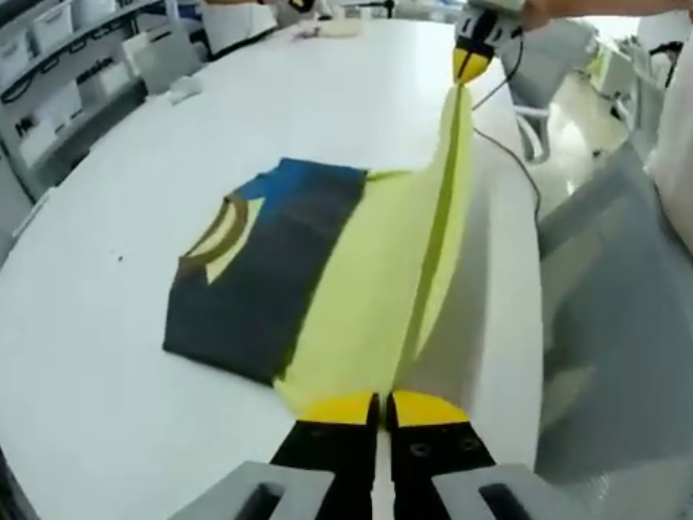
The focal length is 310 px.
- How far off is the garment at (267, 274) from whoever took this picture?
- 35.7 cm.
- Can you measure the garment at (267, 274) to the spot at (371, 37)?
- 123.4 cm.
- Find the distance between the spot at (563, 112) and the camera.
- 237.0 cm.
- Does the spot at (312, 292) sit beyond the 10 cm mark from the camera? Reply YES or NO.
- YES.
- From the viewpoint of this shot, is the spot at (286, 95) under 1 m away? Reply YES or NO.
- YES.
